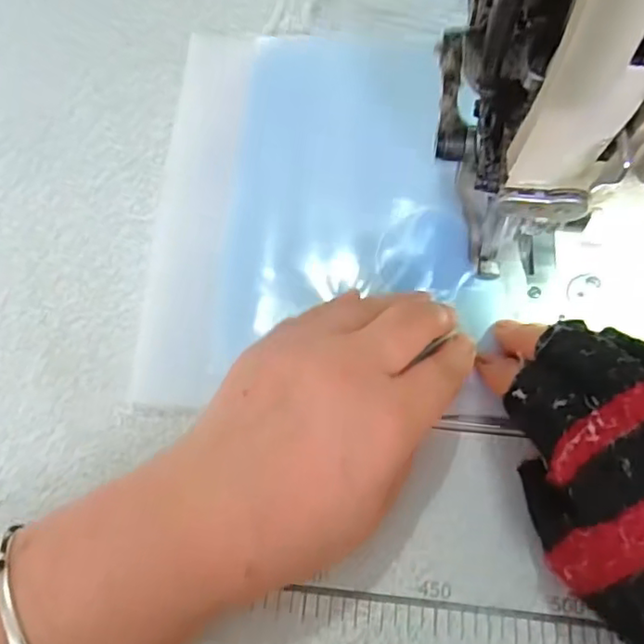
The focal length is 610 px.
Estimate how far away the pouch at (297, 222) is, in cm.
31.9
